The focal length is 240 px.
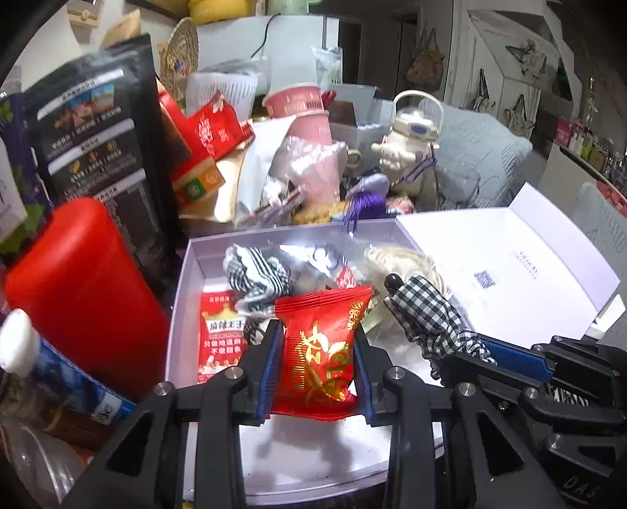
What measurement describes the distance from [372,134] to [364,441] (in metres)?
0.489

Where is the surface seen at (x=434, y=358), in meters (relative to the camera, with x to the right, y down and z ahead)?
(0.064, 0.049, 0.108)

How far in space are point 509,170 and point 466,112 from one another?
295 millimetres

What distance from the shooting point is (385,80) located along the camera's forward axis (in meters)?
2.325

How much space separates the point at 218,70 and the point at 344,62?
3493 millimetres

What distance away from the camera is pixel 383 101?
0.481m

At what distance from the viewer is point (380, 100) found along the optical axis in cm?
48.4

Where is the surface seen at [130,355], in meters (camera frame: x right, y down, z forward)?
(-0.126, 0.063, 0.123)

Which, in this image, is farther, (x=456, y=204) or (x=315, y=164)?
(x=456, y=204)

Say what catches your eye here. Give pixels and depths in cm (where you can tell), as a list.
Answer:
- red snack packet (323, 352): 9.7 cm
- flat red packet (220, 333): 19.5 cm
- open white box (184, 297): 18.0 cm
- black pouch (106, 129)
- red canister (86, 289)

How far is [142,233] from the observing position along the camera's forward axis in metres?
0.184

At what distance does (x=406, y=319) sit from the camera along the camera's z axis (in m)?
0.119

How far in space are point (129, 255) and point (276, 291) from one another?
11.4 cm

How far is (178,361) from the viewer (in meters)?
0.142

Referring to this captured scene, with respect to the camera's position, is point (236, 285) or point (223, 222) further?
point (223, 222)

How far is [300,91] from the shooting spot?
10.01 inches

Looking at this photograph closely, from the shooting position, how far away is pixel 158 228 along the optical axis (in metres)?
0.201

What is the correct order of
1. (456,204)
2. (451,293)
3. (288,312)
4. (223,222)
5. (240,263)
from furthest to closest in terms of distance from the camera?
(456,204) → (223,222) → (240,263) → (451,293) → (288,312)
